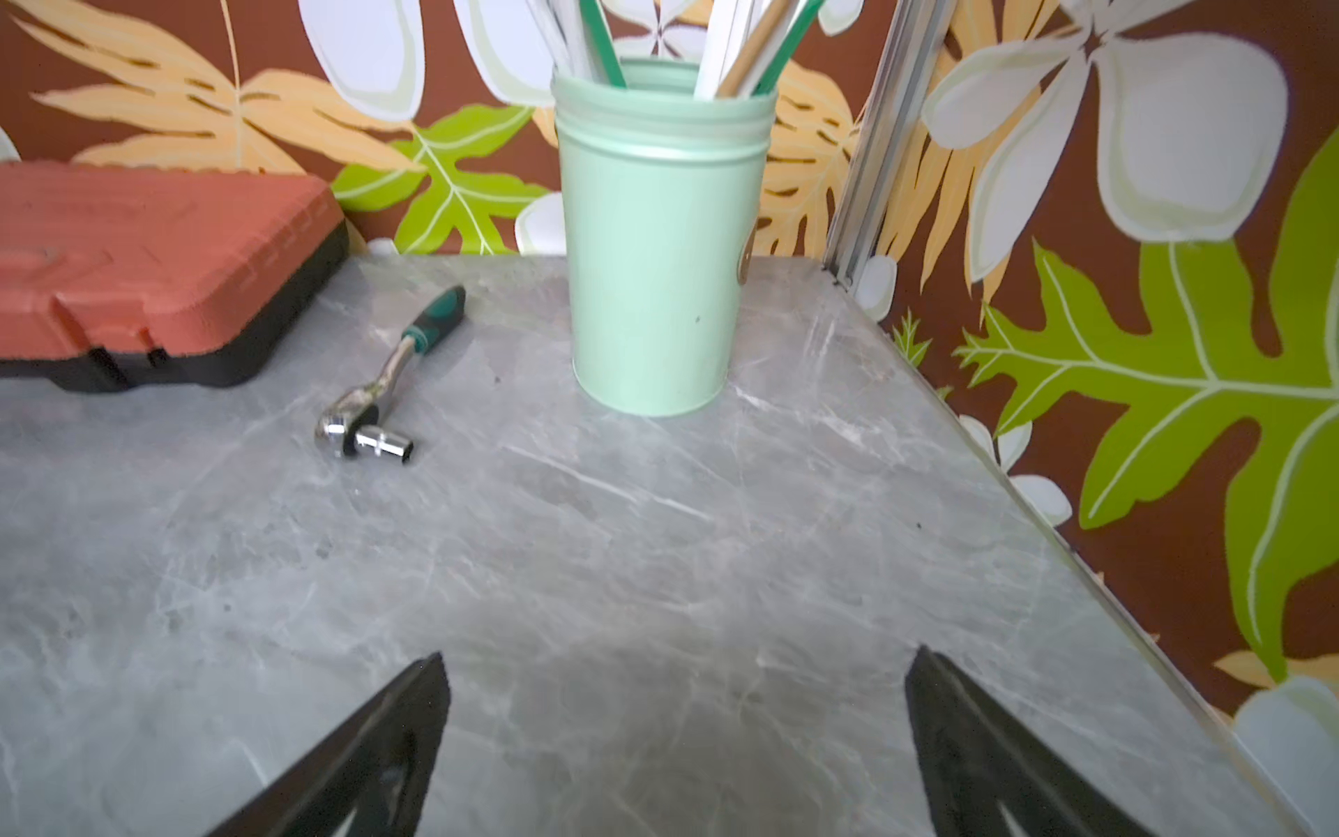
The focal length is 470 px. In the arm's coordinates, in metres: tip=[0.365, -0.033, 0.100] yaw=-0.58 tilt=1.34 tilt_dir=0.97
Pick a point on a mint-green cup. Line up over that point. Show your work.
Mint-green cup: pixel (662, 155)
Spot straight below the gripper: (647, 813)
Error right in the picture ≈ -0.007 m (measured parallel to the ground, though from here the point appears right of the landing spot)
Error up in the picture ≈ 0.171 m
Picture right, in the arm's axes = (cos(yaw), sin(yaw)) = (cos(-0.58), sin(-0.58)) = (0.836, -0.548)
Picture up, in the arm's axes = (-sin(yaw), cos(yaw)) = (0.548, 0.836)
Move = error right * picture right + error up * picture up = -0.007 * (0.836, -0.548) + 0.171 * (0.548, 0.836) = (0.088, 0.147) m
Goal = tip + move = (0.365, -0.033) + (0.088, 0.147) = (0.453, 0.114) m
Length of the move = sqrt(0.088^2 + 0.147^2) = 0.171 m
Lined up already (within 0.02 m)? 0.171 >= 0.02, so no
